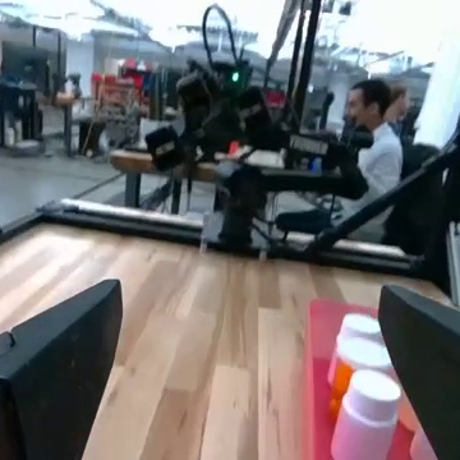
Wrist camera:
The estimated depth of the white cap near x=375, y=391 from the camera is 30.1 centimeters.
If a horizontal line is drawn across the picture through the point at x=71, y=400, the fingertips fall above it.
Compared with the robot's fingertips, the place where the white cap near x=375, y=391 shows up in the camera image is lower.
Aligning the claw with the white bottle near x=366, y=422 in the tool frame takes 9.6 centimeters right and 17.7 centimeters down.
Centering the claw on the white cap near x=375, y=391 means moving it 10.3 centimeters right and 15.6 centimeters down.
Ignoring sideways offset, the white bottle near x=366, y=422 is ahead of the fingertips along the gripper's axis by 13.9 centimeters.
